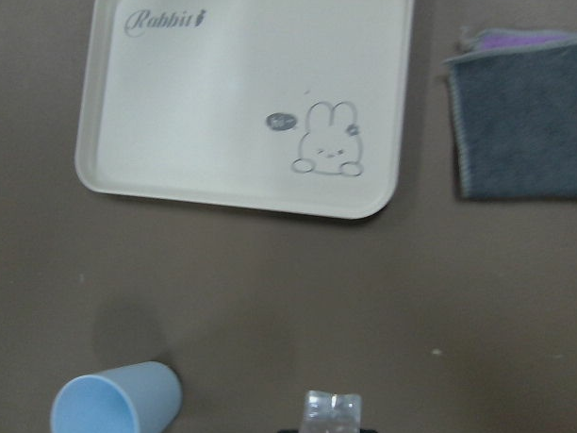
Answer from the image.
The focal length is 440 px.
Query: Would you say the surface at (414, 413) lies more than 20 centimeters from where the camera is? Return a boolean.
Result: true
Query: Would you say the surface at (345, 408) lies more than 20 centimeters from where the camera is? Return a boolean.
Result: false
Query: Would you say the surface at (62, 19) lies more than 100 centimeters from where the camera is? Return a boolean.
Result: false
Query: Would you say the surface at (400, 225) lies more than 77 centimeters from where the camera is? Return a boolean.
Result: false
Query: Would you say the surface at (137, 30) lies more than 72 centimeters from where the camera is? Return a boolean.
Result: false
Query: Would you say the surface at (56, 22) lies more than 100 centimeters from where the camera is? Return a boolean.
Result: false
